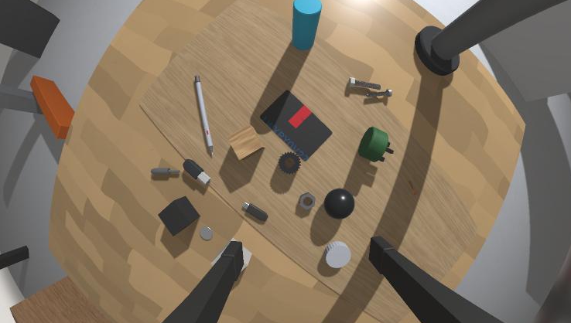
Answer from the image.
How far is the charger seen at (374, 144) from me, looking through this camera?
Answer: 0.240 meters
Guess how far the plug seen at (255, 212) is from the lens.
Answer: 0.280 meters
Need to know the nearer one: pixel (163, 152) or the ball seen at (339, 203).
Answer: the ball seen at (339, 203)
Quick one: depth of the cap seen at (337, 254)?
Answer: 0.270 meters
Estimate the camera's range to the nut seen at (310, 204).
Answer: 0.278 meters
